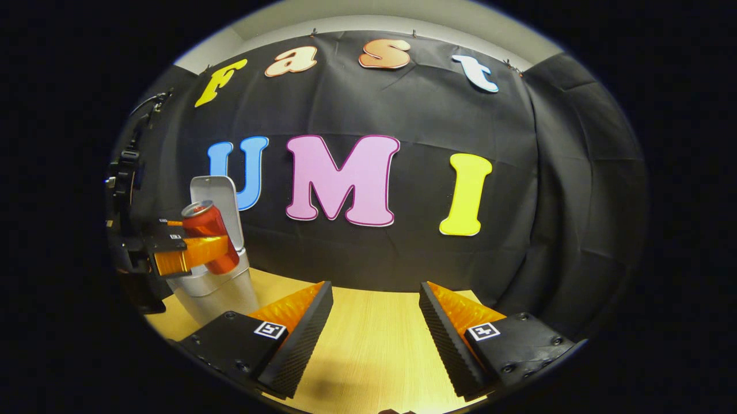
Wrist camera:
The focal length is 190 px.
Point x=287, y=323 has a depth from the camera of 7.6 cm.
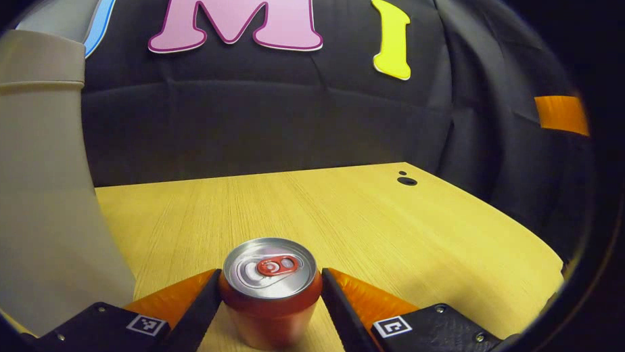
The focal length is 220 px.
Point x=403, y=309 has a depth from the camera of 8.7 cm.
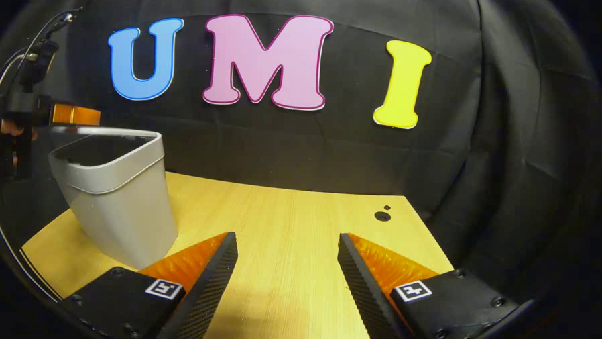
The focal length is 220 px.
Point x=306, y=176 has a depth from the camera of 67.1 cm.
